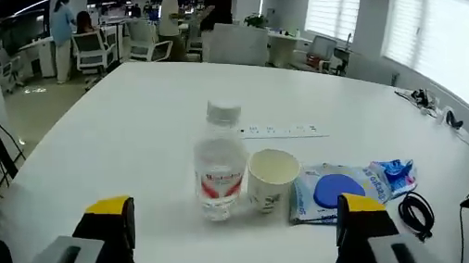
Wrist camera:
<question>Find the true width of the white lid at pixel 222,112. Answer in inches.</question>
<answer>0.8 inches</answer>
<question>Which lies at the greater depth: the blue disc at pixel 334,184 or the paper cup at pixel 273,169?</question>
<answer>the blue disc</answer>
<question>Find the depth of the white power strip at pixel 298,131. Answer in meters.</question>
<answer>0.477 meters</answer>
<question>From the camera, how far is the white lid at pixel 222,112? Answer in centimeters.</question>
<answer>16.9 centimeters</answer>
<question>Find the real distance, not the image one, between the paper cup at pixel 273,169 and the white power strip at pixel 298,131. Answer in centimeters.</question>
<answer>24.4 centimeters</answer>
